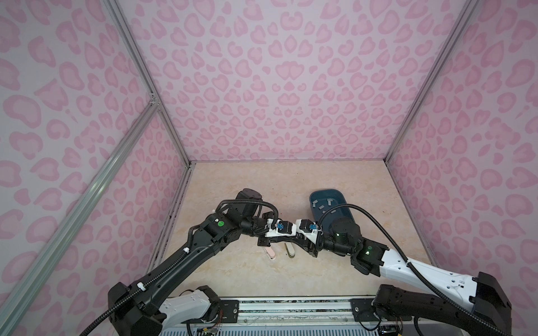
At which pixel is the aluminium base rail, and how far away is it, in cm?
(366, 312), 74.4 cm
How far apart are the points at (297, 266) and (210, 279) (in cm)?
34.7
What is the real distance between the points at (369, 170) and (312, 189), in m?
0.371
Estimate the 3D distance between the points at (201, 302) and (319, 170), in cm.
84.7
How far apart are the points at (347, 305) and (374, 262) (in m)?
0.342
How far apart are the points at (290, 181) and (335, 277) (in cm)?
51.8
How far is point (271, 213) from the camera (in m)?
0.621
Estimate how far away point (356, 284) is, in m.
0.808
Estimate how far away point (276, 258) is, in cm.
86.9
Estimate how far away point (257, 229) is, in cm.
59.3
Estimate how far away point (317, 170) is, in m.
1.189
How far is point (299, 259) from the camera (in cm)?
87.2
